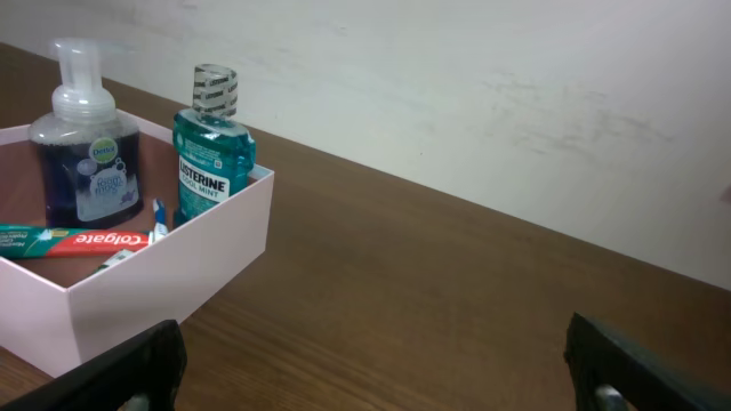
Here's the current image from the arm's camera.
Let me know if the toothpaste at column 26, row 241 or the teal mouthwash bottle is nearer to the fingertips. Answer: the teal mouthwash bottle
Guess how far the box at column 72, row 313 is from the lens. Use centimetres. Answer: 18.9cm
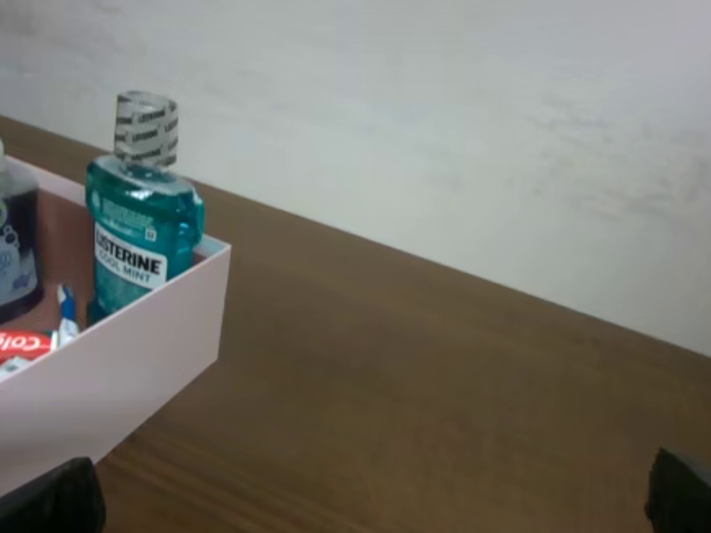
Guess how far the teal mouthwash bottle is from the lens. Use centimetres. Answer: 29.0cm
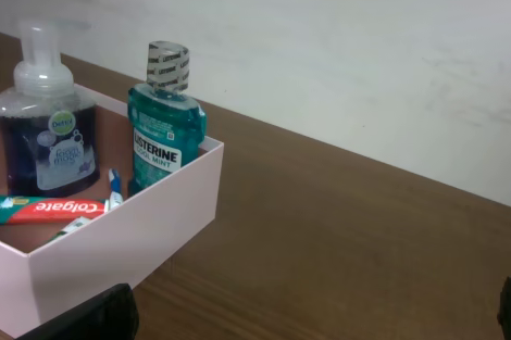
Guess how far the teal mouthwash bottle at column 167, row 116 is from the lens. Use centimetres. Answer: 29.1cm
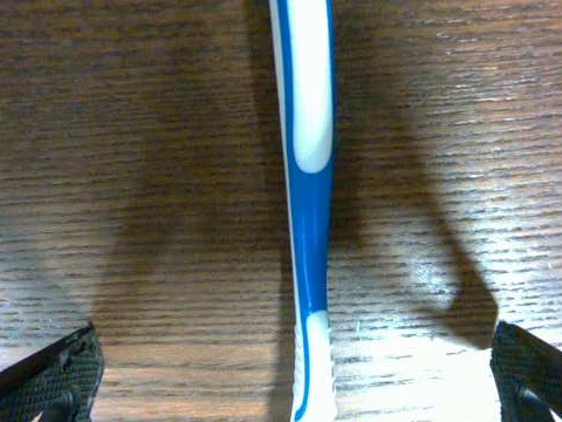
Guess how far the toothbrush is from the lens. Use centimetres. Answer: 6.3cm
